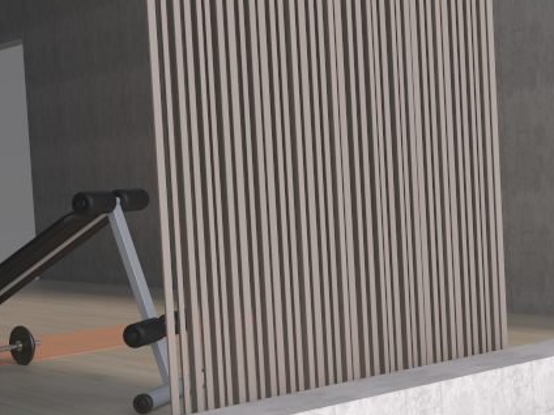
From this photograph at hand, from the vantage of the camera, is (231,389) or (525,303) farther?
(525,303)

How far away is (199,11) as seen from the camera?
8.33 feet

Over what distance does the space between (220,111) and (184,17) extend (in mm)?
224

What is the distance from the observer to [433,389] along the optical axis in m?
2.69

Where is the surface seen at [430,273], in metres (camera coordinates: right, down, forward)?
(0.40, 0.17, 3.01)

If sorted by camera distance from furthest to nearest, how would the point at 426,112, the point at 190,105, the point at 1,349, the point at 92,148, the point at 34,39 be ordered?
the point at 34,39 → the point at 92,148 → the point at 1,349 → the point at 426,112 → the point at 190,105

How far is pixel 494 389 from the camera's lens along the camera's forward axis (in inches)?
111

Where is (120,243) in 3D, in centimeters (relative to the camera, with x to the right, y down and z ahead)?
(-55, 13, 405)

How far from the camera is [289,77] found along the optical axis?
273cm

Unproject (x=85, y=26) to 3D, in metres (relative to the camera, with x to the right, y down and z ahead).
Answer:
(-1.48, -1.40, 9.01)

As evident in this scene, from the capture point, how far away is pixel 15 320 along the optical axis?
682cm

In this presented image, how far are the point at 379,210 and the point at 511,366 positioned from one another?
19.9 inches

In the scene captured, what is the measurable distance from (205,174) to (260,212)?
172 mm

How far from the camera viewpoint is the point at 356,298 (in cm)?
288

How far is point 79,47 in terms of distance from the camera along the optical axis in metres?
9.10

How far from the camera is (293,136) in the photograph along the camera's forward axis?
273cm

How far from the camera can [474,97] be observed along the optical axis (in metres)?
3.12

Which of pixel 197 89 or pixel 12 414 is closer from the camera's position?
pixel 197 89

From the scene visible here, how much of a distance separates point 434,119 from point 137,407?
1.48 m

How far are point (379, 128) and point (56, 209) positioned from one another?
6.99 metres

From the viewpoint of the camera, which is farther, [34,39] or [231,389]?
[34,39]

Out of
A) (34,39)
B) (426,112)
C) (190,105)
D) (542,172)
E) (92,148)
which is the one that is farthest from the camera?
(34,39)

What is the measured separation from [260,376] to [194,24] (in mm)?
808
